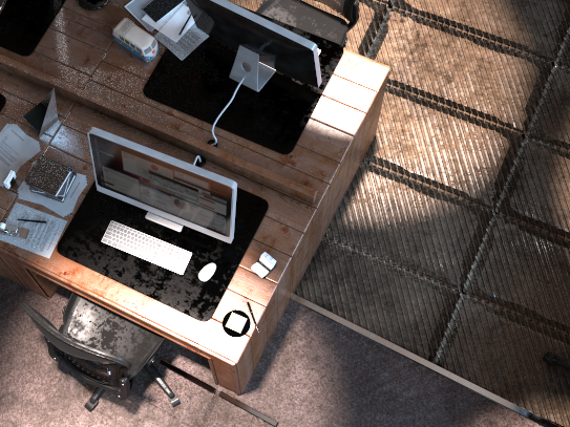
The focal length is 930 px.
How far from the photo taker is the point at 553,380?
5.00 metres

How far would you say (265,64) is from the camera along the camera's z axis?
469cm

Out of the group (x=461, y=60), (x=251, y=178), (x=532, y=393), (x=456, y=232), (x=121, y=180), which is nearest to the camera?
(x=121, y=180)

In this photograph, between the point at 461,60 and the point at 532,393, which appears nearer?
the point at 532,393

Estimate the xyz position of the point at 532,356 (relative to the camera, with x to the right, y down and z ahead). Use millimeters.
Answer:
(1306, 760, 5049)

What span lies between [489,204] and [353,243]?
31.6 inches

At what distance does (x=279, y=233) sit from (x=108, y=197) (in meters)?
0.86

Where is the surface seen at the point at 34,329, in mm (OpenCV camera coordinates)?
(-1393, 647, 5053)

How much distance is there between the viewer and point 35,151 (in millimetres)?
4656

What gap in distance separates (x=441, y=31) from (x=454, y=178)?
971 mm

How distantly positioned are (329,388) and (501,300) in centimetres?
106

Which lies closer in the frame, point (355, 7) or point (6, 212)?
point (6, 212)

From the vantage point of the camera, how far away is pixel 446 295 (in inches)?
204

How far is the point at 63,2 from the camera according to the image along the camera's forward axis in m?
4.99

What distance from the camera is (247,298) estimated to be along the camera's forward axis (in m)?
4.38

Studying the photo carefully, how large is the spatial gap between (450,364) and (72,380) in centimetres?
203

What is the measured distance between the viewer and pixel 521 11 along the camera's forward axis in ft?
19.2

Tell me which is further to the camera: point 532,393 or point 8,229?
point 532,393

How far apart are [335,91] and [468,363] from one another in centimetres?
160

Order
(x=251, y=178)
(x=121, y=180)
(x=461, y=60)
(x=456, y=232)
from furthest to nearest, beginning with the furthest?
1. (x=461, y=60)
2. (x=456, y=232)
3. (x=251, y=178)
4. (x=121, y=180)

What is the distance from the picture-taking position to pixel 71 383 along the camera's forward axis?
16.2 ft

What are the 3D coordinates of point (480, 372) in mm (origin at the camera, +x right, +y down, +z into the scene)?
(1028, 847, 5010)

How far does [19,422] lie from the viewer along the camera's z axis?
4.86m
